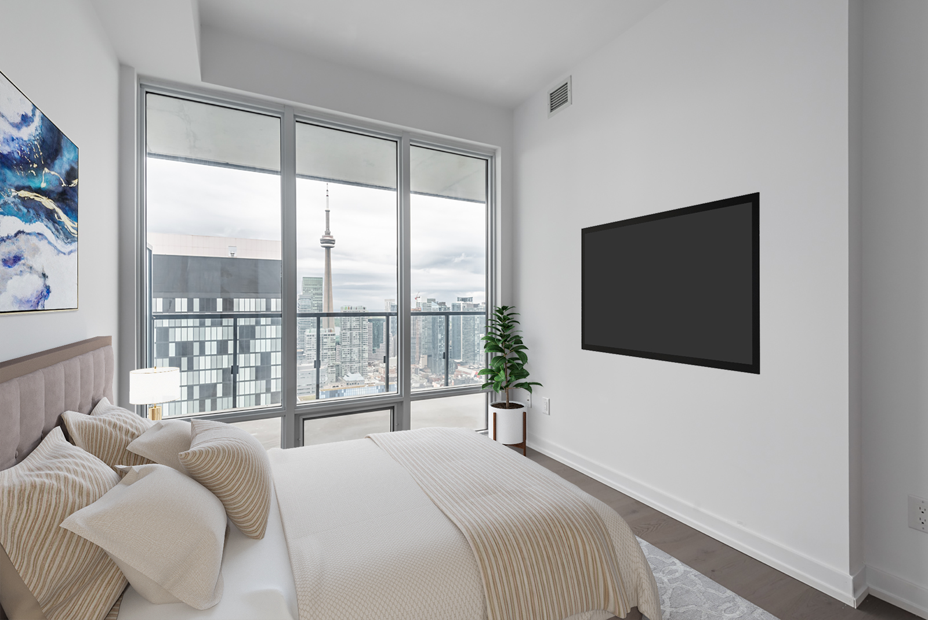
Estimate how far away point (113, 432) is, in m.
1.544
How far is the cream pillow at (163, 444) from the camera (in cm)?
155.2
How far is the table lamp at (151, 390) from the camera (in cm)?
232.6
